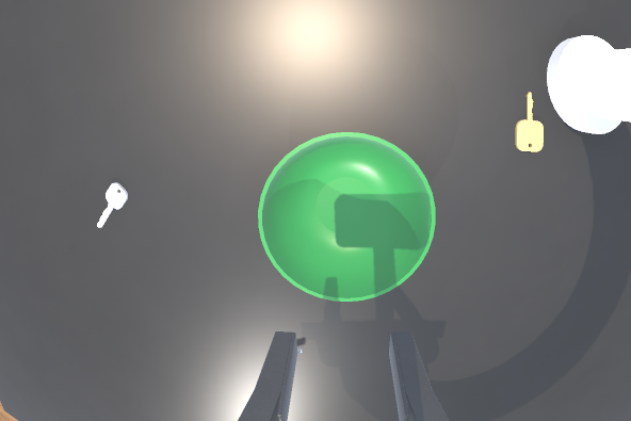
<question>Where does the key at column 529, row 130 lie vertically with respect to the gripper's line of approach, according to the wrist camera? Tell me briefly.</question>
<answer>I'd say 71mm up.</answer>
<question>Where is the key at column 113, row 201 relative to my fingertips, in my own frame? Tell me briefly.</question>
<answer>You'd move 215mm to the left, 10mm up and 172mm forward.</answer>
<question>Can you tell how far the bowl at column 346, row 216 is from the camera? Tell me briefly.</question>
<answer>289mm from the camera.</answer>
